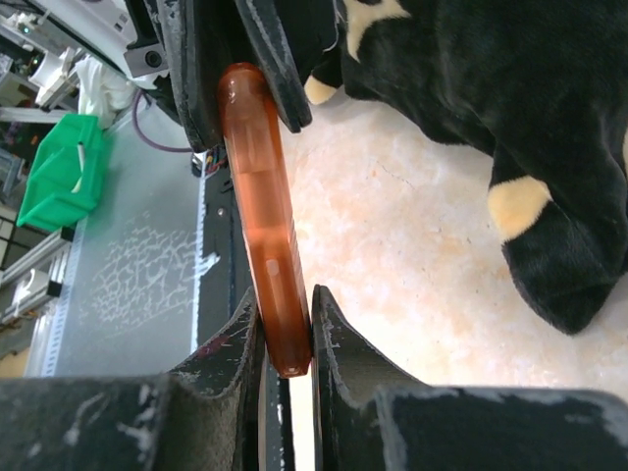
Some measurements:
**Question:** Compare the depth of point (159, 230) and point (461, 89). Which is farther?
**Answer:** point (159, 230)

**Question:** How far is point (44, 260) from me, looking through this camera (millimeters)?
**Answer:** around 870mm

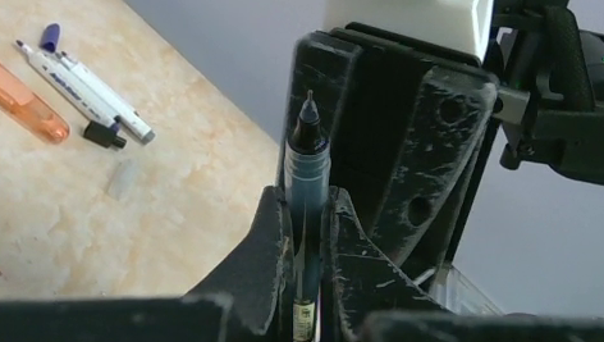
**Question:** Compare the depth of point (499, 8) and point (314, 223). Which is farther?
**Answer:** point (499, 8)

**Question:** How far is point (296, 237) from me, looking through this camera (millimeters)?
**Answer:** around 108mm

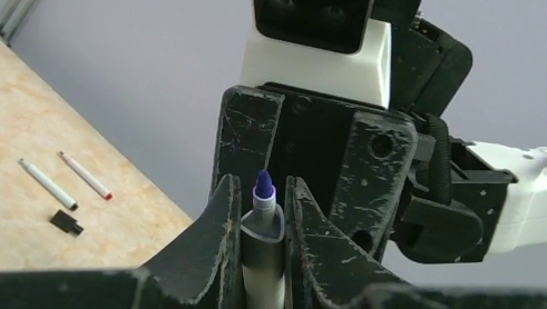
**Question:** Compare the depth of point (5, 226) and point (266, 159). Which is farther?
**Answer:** point (5, 226)

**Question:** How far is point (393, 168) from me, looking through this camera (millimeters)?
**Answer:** around 166mm

